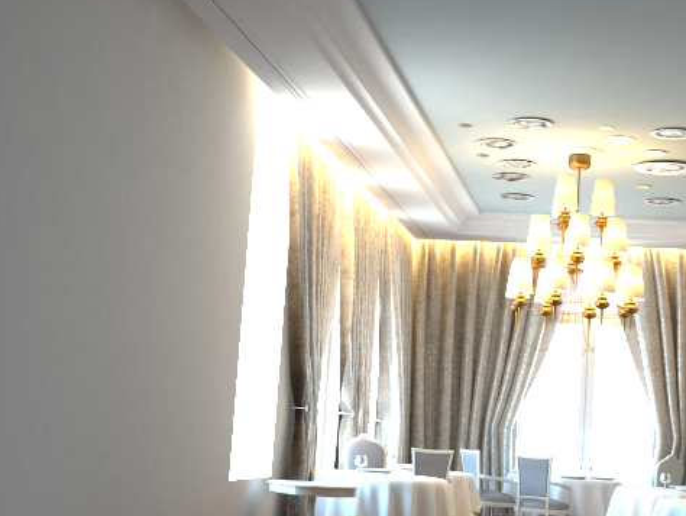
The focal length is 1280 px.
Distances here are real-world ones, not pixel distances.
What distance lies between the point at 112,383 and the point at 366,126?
454 centimetres

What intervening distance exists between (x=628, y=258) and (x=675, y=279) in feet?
2.32

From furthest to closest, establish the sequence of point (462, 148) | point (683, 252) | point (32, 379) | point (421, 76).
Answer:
1. point (683, 252)
2. point (462, 148)
3. point (421, 76)
4. point (32, 379)

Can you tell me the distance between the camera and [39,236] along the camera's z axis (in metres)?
7.15

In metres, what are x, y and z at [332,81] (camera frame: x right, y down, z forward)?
(-0.09, -1.43, 10.46)

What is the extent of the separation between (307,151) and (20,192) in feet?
19.7

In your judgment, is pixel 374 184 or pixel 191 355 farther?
pixel 374 184

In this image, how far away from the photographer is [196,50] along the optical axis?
961 centimetres

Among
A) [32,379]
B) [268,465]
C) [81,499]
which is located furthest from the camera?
[268,465]

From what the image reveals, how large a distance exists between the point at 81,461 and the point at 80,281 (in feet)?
3.64

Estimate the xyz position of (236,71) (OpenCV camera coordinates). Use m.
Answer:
(-0.88, -1.54, 10.63)

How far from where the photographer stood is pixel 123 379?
8.46m

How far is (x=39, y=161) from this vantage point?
7115 millimetres

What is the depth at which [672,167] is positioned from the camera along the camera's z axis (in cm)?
1390

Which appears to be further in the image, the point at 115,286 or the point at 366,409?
the point at 366,409

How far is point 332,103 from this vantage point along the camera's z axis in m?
11.2

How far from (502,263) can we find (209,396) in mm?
9088

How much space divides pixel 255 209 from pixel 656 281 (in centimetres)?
753

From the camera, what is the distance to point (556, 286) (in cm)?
1270

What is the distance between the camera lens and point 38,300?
23.5 feet

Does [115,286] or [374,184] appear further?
[374,184]

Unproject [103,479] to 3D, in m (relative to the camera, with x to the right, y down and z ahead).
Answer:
(-1.53, 1.41, 8.19)

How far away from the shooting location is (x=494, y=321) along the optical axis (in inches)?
728
